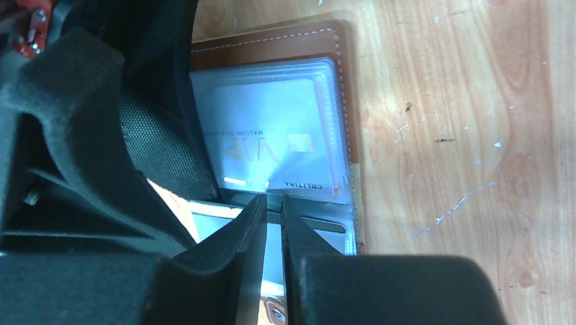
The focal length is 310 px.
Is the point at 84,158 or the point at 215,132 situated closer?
the point at 84,158

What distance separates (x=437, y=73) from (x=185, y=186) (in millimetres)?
126

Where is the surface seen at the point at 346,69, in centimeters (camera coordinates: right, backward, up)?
(2.3, -12.0, 3.6)

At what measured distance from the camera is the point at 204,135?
149 mm

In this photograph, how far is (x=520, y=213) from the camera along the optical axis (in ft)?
0.392

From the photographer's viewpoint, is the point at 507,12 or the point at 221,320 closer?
the point at 221,320

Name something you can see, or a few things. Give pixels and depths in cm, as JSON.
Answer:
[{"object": "wooden table", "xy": [450, 133], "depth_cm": 11.6}, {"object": "brown leather card holder", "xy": [263, 47], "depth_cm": 12.8}, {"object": "silver credit card", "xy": [270, 144], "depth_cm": 13.6}]

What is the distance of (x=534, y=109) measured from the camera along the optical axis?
0.102m

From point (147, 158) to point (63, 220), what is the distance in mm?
48

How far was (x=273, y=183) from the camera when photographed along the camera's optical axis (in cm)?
14.6

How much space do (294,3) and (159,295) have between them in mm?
111

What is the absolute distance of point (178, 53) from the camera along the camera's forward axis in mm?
111

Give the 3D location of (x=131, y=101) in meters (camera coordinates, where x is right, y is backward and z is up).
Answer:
(-0.064, -0.124, 0.025)

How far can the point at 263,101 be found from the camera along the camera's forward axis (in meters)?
0.128

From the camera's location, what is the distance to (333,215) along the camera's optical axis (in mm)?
142

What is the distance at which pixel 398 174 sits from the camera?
0.132 metres

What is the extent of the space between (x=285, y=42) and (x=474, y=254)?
0.396ft

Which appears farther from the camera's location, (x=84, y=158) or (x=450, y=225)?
(x=450, y=225)
